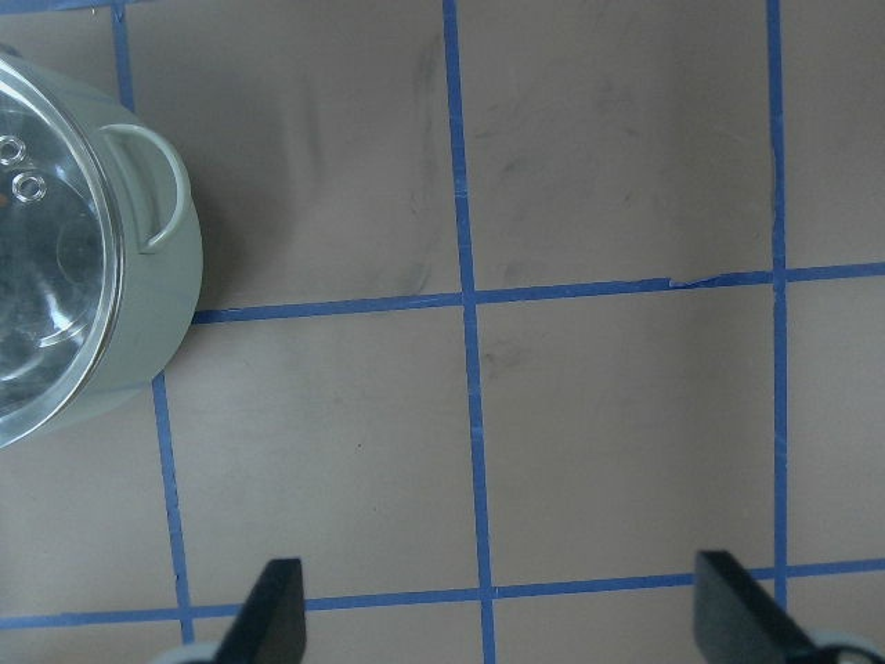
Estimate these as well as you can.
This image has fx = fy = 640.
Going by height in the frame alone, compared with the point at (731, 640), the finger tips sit higher.
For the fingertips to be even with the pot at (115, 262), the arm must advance 21 cm.
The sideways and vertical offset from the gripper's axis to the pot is 20 cm left and 8 cm up.
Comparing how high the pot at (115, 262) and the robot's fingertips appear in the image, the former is higher.
